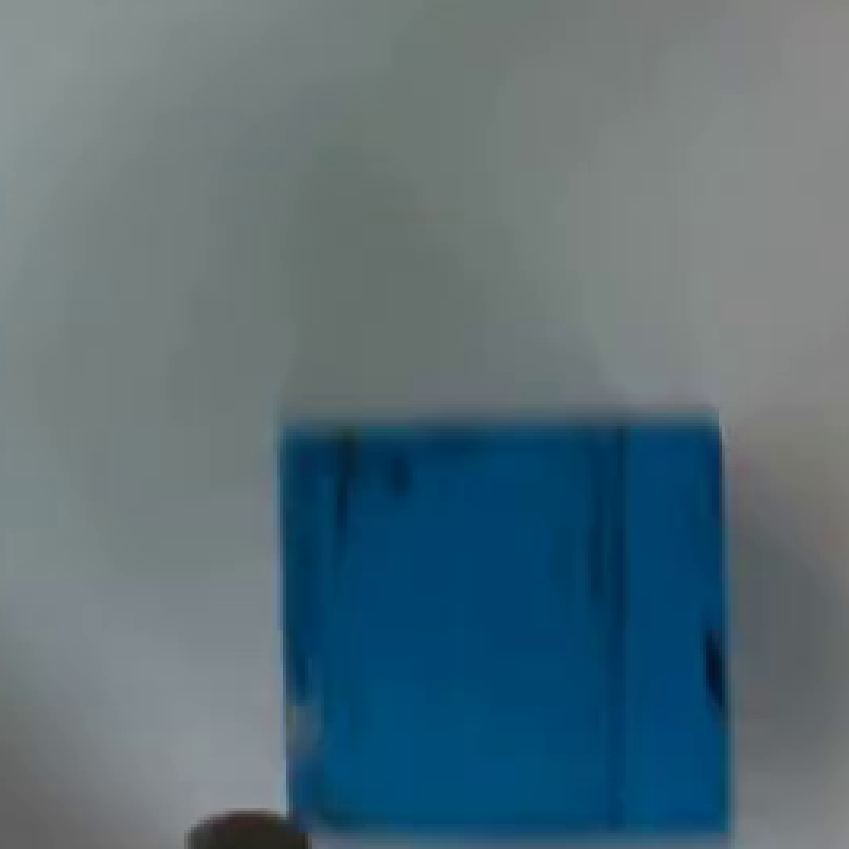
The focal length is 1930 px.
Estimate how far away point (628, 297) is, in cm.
28.2
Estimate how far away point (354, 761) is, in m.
0.215
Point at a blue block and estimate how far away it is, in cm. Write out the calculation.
Location: (500, 583)
Endpoints: (287, 636), (726, 627)
Span in pixels = sqrt((726 - 287)^2 + (636 - 627)^2) = 439 px
Physical span ≈ 4.8 cm
Distance from the camera = focal length * physical span / span in pixels = 1930 * 4.8 / 439 = 21.1 cm
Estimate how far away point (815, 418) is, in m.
0.282
